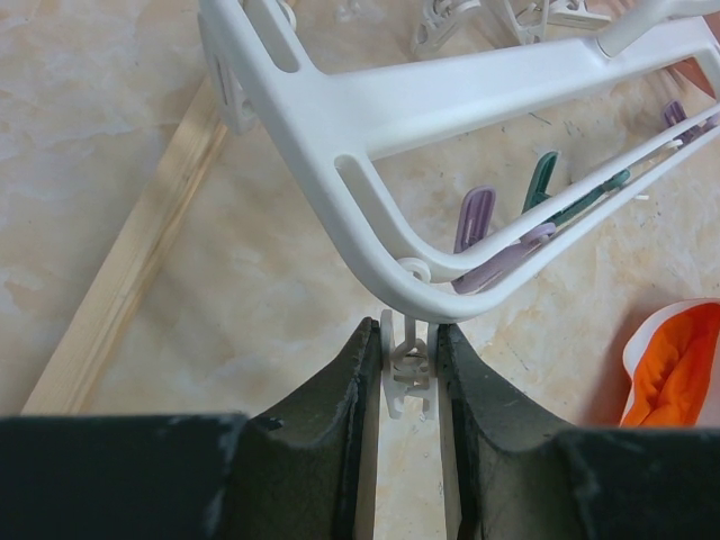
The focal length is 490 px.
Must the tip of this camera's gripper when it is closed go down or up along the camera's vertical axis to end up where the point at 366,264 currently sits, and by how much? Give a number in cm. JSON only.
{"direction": "up", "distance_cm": 2.0}

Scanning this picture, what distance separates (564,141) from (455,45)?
95mm

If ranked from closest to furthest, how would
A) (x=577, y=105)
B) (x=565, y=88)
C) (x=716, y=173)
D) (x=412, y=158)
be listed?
(x=565, y=88) → (x=412, y=158) → (x=577, y=105) → (x=716, y=173)

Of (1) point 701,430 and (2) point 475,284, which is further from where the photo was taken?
(2) point 475,284

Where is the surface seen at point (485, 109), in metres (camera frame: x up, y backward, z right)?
(0.056, -0.166, 0.044)

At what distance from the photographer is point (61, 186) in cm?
22.3

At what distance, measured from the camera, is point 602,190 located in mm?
183

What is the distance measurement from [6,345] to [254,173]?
12.5 centimetres

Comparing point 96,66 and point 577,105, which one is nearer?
point 96,66

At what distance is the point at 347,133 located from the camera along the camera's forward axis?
0.13 meters

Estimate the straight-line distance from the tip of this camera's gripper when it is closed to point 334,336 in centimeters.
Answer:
10.5

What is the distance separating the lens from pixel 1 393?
207mm

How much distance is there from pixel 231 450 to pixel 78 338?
166mm

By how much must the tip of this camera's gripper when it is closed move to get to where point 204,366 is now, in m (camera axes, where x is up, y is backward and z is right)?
(-0.025, -0.081, -0.086)

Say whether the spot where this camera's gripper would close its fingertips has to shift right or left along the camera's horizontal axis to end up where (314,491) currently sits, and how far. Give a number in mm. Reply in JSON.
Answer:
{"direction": "left", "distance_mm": 21}

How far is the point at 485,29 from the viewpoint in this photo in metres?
0.31

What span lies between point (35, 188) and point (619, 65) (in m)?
0.27

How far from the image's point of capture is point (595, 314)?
30.1 centimetres

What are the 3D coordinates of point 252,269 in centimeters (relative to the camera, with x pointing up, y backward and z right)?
(0.0, -24.1, -5.1)

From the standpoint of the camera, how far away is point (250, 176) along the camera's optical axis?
0.25 metres

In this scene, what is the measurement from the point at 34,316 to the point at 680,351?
358mm

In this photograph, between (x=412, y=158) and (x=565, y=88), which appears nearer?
(x=565, y=88)

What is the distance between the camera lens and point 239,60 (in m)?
0.12

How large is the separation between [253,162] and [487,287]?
0.15 metres

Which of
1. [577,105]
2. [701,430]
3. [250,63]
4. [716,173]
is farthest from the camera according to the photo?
[716,173]

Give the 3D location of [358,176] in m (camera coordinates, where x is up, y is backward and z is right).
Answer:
(0.025, -0.128, 0.000)

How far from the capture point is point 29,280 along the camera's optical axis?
21.4 centimetres
